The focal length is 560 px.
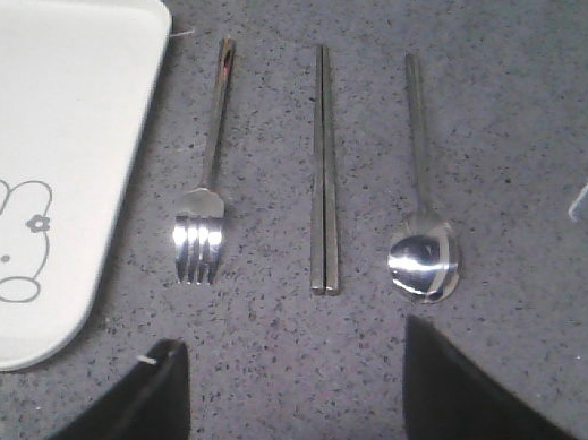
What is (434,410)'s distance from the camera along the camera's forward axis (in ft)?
0.318

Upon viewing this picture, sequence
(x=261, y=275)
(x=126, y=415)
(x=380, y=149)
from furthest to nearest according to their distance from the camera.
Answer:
(x=380, y=149) → (x=261, y=275) → (x=126, y=415)

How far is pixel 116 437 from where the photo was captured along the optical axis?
0.252ft

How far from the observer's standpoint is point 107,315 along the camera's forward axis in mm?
262

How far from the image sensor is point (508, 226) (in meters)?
0.305

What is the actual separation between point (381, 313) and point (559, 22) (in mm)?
280

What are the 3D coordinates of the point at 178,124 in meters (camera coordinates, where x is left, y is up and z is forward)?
(0.069, 0.057, 0.333)

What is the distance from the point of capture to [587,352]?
26.6 centimetres

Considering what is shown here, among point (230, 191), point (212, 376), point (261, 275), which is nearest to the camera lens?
point (212, 376)

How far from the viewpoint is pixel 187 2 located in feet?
1.311

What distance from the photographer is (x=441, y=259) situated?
0.946 feet

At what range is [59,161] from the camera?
0.310m

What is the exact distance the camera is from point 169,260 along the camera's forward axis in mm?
280

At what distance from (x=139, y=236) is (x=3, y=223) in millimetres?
69

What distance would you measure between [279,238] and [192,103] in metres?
0.111

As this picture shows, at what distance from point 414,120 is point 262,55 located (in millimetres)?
110

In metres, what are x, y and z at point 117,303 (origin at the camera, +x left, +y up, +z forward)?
(0.084, -0.040, 0.265)

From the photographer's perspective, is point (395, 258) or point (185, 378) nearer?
point (185, 378)

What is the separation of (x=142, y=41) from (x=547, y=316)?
0.964 feet

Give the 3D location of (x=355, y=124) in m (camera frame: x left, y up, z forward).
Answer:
(-0.037, 0.058, 0.341)

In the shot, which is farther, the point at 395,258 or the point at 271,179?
the point at 271,179

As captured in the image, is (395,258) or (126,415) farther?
(395,258)

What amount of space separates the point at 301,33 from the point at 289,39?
1.1cm
